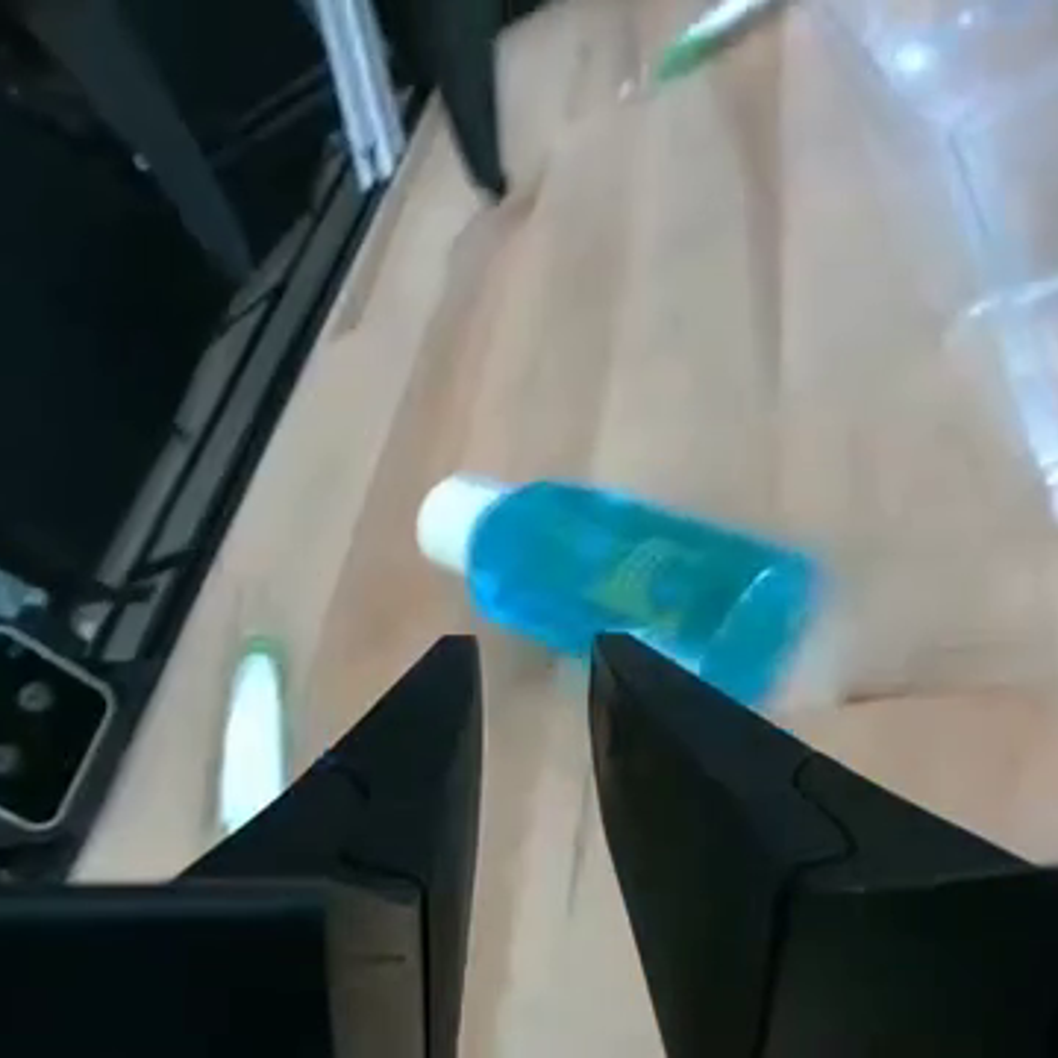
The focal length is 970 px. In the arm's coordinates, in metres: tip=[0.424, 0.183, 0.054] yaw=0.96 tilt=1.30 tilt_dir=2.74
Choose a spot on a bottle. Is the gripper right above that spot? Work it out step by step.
Bottle: at (586, 562)
Spot straight below the gripper: (784, 913)
Error right in the image ~ -0.013 m
Error up in the image ~ 0.063 m
Image right, in the arm's axes = (cos(yaw), sin(yaw)) = (cos(0.96), sin(0.96)) = (0.574, 0.819)
Image up, in the arm's axes = (-sin(yaw), cos(yaw)) = (-0.819, 0.574)
Move = error right * image right + error up * image up = -0.013 * (0.574, 0.819) + 0.063 * (-0.819, 0.574) = (-0.059, 0.026) m
New position = tip + move = (0.424, 0.183) + (-0.059, 0.026) = (0.365, 0.209) m
Distance to move = sqrt((-0.059)**2 + 0.026**2) = 0.064 m
Lined up (within 0.02 m)? 0.064 >= 0.02, so no
